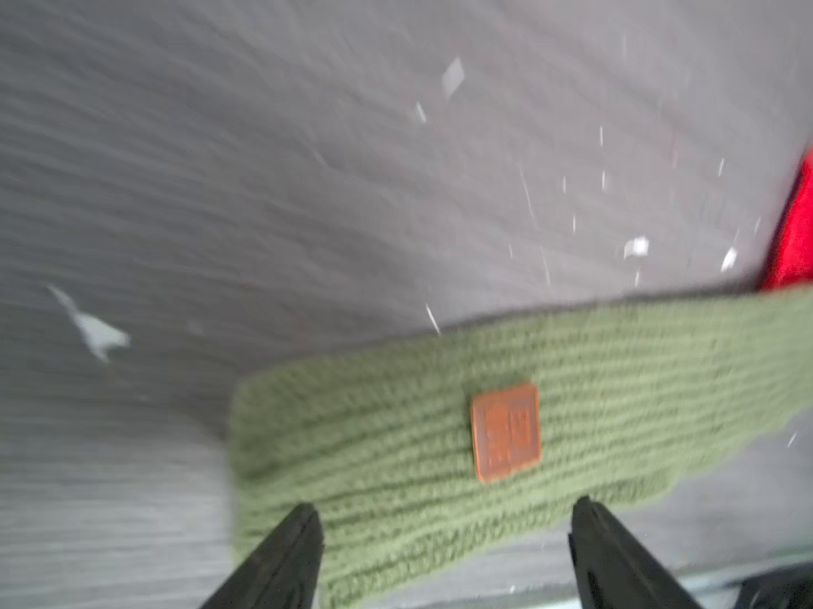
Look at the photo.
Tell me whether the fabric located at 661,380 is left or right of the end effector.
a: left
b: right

b: right

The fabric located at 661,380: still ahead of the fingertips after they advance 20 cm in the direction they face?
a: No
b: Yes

a: No

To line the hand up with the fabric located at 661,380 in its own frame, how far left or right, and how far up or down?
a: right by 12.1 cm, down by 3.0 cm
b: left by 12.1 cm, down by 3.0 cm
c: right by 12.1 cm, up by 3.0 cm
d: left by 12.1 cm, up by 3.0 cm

a: right by 12.1 cm, down by 3.0 cm

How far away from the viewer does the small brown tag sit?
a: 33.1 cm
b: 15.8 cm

b: 15.8 cm

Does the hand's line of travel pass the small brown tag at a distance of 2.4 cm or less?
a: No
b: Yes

a: No

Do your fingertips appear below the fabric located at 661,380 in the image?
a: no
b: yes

b: yes

